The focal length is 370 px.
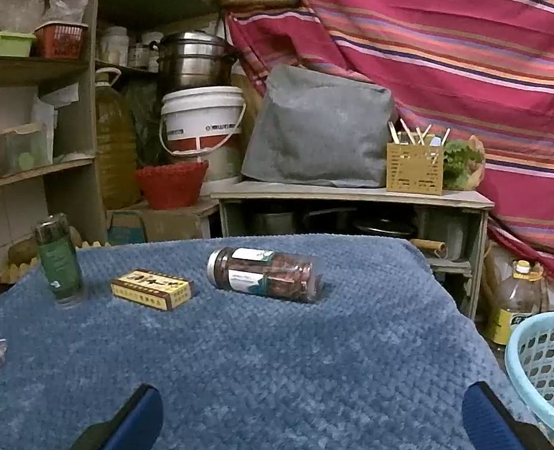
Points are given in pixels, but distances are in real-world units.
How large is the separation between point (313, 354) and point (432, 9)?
4.240 feet

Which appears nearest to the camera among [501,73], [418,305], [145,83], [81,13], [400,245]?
[418,305]

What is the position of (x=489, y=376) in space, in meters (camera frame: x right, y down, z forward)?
(0.180, 0.124, 0.252)

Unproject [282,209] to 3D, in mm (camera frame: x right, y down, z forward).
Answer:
(18, -49, 1151)

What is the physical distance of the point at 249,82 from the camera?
1.385m

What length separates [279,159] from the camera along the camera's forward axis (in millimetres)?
1177

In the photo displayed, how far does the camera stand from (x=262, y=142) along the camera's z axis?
1200 millimetres

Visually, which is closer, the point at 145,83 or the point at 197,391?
the point at 197,391

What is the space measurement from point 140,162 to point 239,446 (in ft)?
4.161

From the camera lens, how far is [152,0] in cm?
109.7

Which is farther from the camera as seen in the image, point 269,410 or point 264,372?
point 264,372

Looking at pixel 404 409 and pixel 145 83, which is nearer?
pixel 404 409

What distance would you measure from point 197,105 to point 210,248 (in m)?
0.710

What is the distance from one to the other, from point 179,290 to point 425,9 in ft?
4.142

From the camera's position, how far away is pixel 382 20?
1.145 m

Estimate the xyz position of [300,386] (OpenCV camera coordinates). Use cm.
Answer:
(1.8, 13.3, 28.0)

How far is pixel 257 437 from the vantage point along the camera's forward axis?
22.5 centimetres

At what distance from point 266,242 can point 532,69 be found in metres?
1.214

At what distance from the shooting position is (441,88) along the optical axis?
115.2 cm

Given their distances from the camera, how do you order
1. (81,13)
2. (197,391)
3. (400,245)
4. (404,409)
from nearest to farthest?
(404,409) < (197,391) < (400,245) < (81,13)

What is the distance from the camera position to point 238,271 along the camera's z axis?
18.52 inches

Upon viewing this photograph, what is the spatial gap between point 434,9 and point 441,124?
1.471 ft

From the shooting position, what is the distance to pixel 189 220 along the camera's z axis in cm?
95.8
